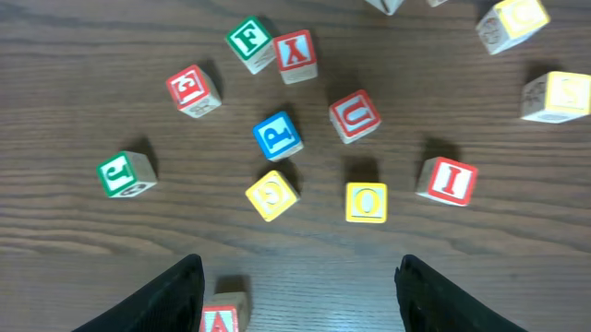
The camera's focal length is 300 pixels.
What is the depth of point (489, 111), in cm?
25.0
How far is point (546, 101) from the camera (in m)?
0.219
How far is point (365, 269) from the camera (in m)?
0.252
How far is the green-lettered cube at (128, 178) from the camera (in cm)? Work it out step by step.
True size ≈ 3.9 cm
Opposite edges: (116, 155), (136, 194)
Size in the image = √((136 - 116)² + (194 - 155)²) = 44 px
Distance from the camera = focal length · true size / size in the image = 300 · 3.9 / 44 = 26.6 cm
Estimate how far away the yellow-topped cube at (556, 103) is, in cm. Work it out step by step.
True size ≈ 4.1 cm
Opposite edges: (556, 71), (556, 123)
Size in the image = 123 - 71 = 52 px
Distance from the camera = focal length · true size / size in the image = 300 · 4.1 / 52 = 23.7 cm
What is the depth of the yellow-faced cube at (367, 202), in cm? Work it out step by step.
True size ≈ 2.9 cm
Opposite edges: (346, 202), (386, 202)
Size in the image = 386 - 346 = 40 px
Distance from the camera = focal length · true size / size in the image = 300 · 2.9 / 40 = 21.8 cm
